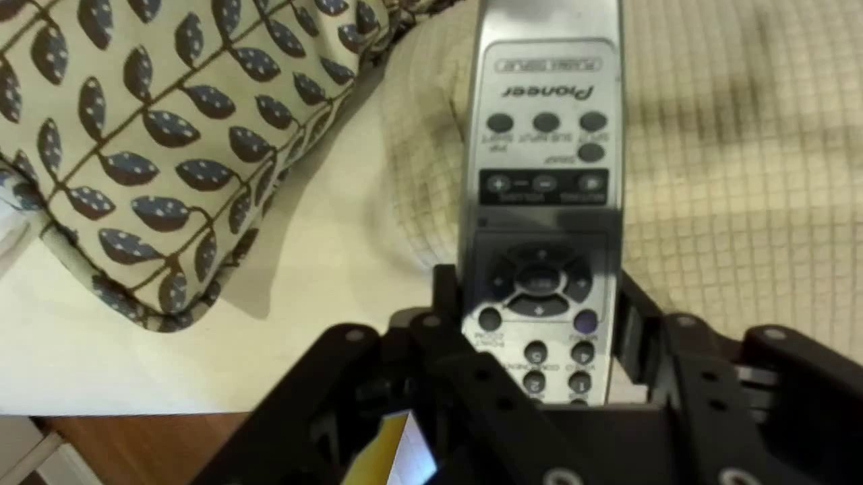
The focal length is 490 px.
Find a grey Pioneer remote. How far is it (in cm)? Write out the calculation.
Location: (541, 231)
Endpoints: (463, 198), (622, 202)
Span in pixels = sqrt((622 - 463)**2 + (202 - 198)**2) = 159 px
True span ~ 4.6 cm
Distance from the camera = focal length * true span / span in pixels = 490 * 4.6 / 159 = 14.2 cm
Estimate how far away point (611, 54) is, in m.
0.143
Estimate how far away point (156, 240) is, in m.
0.185
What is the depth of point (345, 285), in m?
0.237
